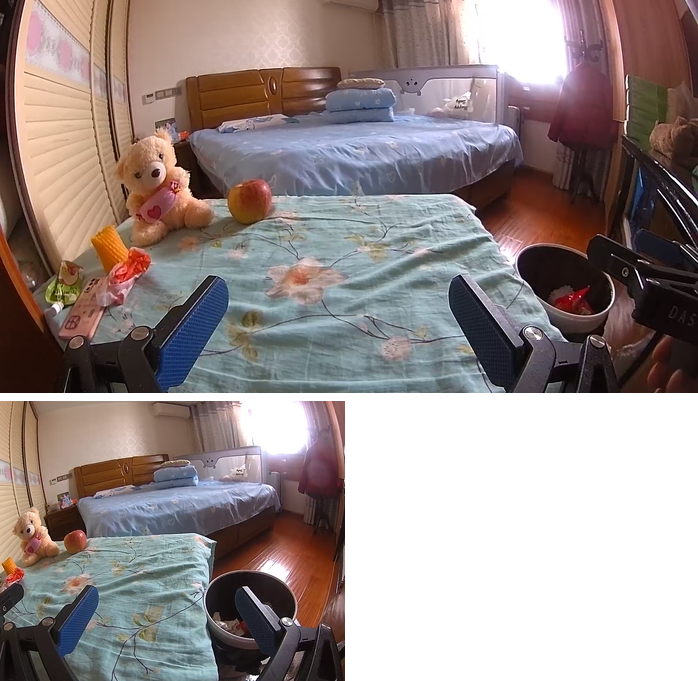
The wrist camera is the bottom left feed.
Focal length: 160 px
(1) Is the surface at <132, 467> at a shallower depth than the bin @ <292, 596>? Reply YES or NO.
Solution: NO
(2) Of the surface at <118, 547> and the surface at <210, 461>, which has the smaller depth?
Solution: Depth-wise, of the surface at <118, 547> and the surface at <210, 461>, the nearer is the surface at <118, 547>.
(3) Where along the depth axis is the surface at <71, 518>, counting from the camera?
Solution: The photo places the surface at <71, 518> at a depth of 2.00 m.
(4) How far back from the lens is the surface at <170, 475>?
Solution: The camera's distance to the surface at <170, 475> comes out to 1.84 m.
